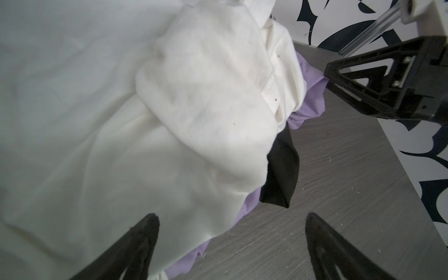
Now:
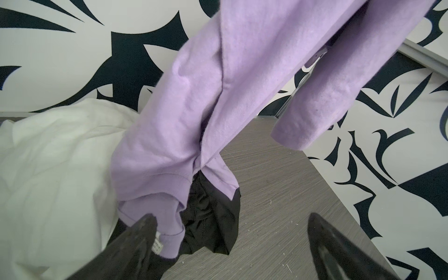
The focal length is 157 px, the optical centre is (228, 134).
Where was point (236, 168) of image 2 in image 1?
hidden
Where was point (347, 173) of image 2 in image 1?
[429, 142]
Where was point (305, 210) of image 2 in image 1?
[368, 177]
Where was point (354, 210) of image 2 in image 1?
[419, 189]
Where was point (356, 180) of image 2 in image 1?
[439, 155]
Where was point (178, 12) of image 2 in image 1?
out of view
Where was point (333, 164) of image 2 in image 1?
[409, 129]
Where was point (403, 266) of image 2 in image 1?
out of view
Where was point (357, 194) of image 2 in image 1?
[430, 171]
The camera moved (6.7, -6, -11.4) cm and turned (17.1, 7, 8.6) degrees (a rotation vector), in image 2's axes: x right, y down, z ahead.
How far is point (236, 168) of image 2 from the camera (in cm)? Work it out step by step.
Same point in image 1: hidden, so can't triangulate
Depth by eye ≈ 46.5 cm
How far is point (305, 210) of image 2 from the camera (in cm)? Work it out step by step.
Same point in image 1: (368, 177)
Lens distortion: small, but non-square pixels can throw off triangulation
Depth by eye ≈ 48.1 cm
